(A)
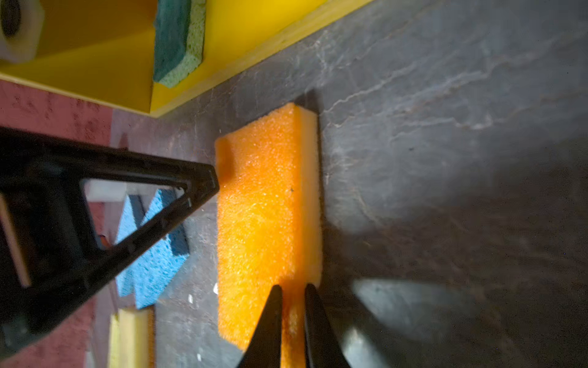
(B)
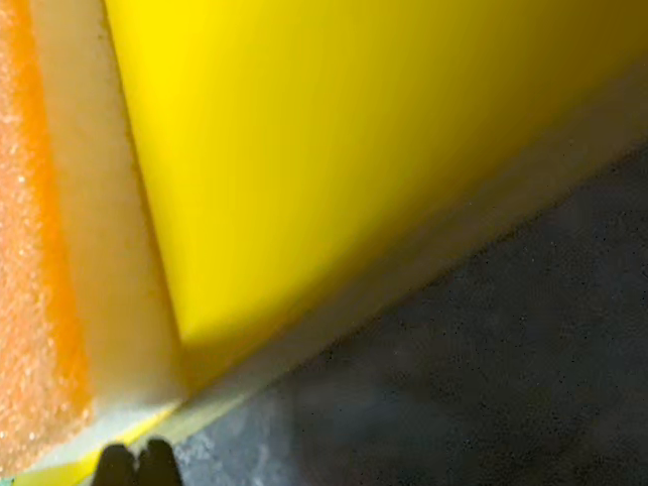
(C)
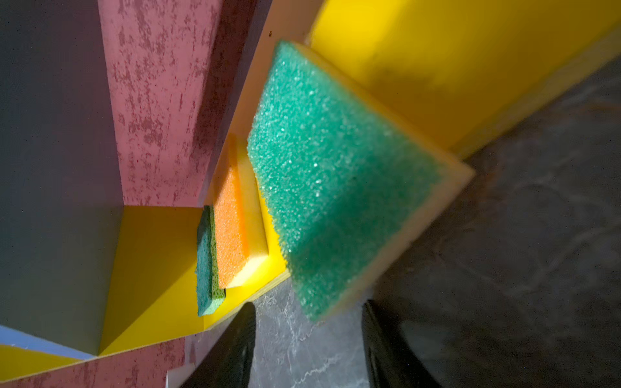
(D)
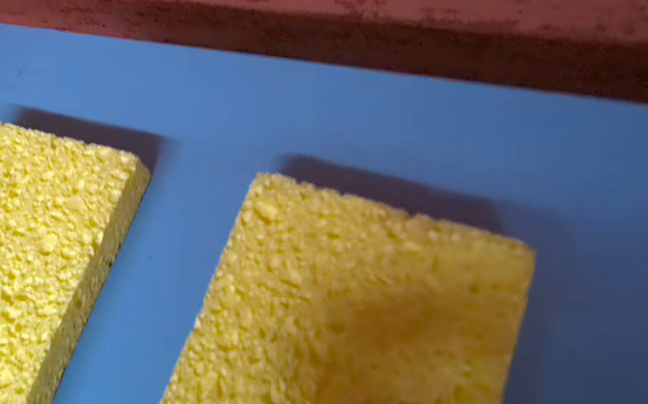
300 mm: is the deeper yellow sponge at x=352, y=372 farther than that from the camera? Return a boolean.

False

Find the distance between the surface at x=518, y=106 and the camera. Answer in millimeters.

Around 187 mm

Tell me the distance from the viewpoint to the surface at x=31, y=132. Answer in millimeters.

Around 168 mm

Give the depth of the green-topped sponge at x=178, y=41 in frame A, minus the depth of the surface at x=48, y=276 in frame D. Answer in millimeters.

27 mm

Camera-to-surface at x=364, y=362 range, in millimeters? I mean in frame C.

Around 97 mm

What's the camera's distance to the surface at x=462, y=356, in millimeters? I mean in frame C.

Around 67 mm

